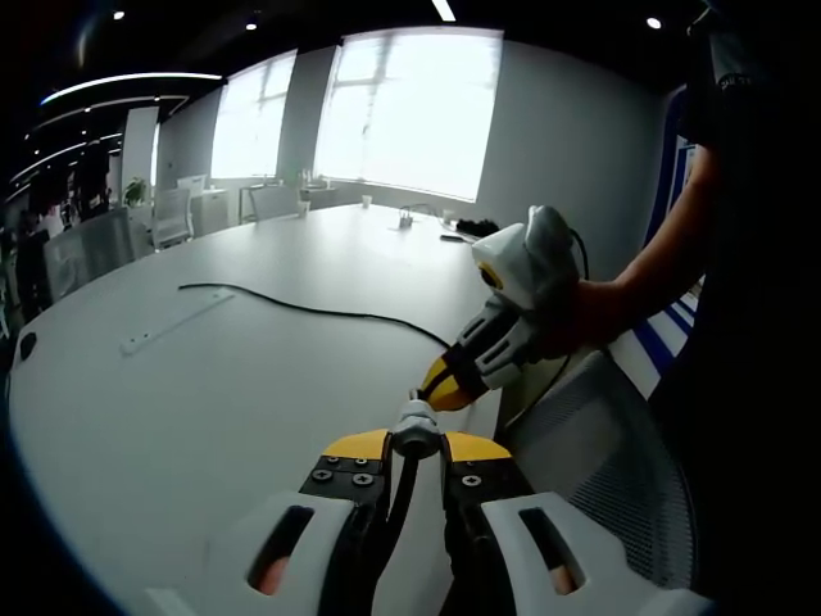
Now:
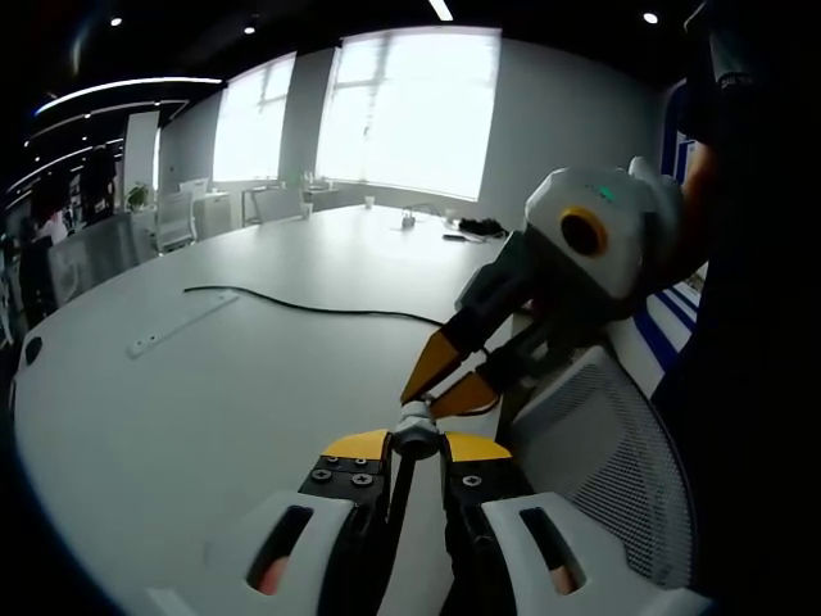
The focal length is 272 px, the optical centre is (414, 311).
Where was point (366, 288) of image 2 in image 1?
[362, 288]
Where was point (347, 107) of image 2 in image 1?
[346, 105]
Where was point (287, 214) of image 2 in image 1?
[284, 212]
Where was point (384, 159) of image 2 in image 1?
[382, 159]
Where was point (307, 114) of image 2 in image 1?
[306, 112]
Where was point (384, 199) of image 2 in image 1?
[381, 199]
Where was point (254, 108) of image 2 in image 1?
[254, 105]
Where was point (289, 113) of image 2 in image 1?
[288, 111]
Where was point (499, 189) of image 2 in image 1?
[497, 191]
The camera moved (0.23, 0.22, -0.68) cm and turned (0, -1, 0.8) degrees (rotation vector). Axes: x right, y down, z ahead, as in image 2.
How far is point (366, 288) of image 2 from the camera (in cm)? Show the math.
Same point in image 1: (362, 288)
Lens distortion: small
With the camera's turn undone = (362, 288) rotated by (0, 1, -0.8) degrees = (367, 289)
Parallax in x = 367 − 366 = 1 px, too small to triangulate
Depth by eye ≈ 65.6 cm
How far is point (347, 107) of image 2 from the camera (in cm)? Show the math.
Same point in image 1: (346, 105)
Lens distortion: too large to triangulate
Depth by eye ≈ 231.2 cm
